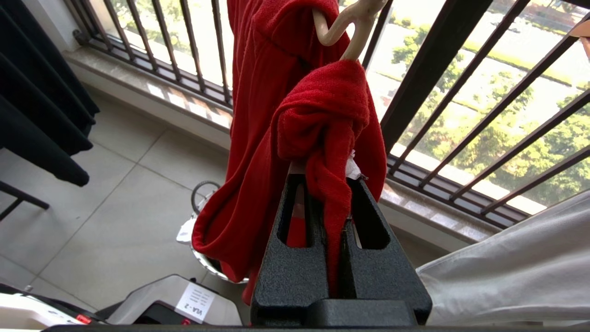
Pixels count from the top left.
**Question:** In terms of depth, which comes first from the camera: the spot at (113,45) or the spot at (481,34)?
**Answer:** the spot at (481,34)

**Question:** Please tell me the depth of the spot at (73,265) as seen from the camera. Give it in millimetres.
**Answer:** approx. 1238 mm

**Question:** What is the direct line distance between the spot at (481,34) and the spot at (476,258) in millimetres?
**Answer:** approx. 540 mm

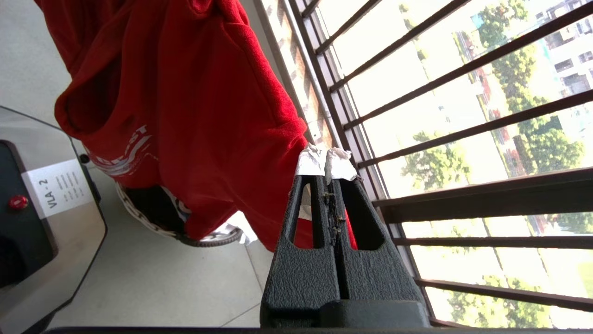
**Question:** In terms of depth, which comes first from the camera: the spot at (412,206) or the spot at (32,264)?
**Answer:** the spot at (32,264)

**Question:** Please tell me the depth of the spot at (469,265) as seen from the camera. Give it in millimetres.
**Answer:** approx. 791 mm

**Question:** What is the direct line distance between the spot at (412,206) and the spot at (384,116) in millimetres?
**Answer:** approx. 270 mm

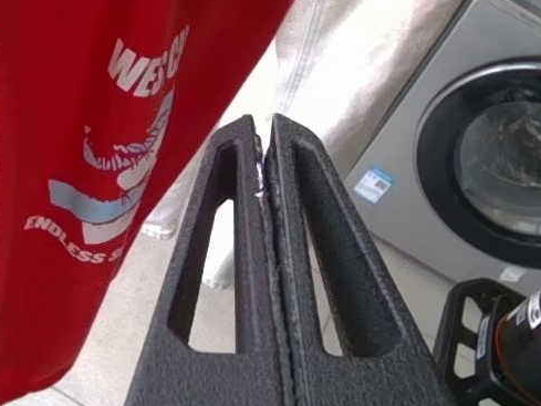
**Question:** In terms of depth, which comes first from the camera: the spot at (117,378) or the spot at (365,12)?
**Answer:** the spot at (365,12)

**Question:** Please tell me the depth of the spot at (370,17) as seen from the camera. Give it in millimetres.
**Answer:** approx. 773 mm

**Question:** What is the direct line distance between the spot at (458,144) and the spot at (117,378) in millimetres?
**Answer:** approx. 834 mm

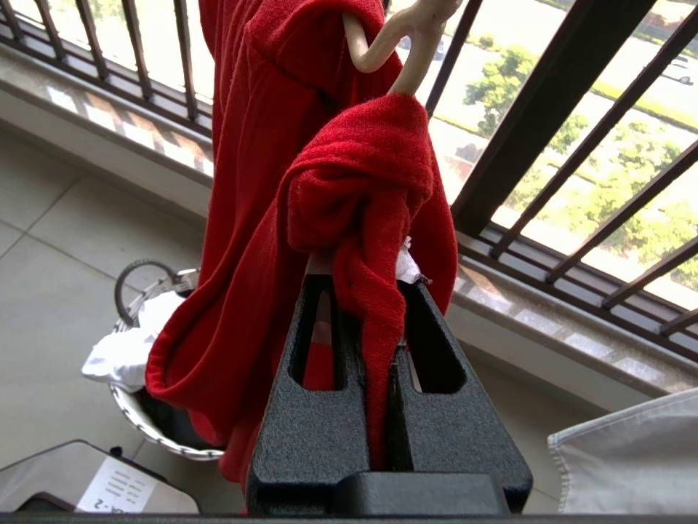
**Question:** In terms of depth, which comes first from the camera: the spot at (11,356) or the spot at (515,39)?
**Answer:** the spot at (515,39)

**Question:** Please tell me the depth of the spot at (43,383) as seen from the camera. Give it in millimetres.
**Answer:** approx. 1046 mm

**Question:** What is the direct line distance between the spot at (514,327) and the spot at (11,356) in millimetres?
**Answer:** approx. 1171 mm

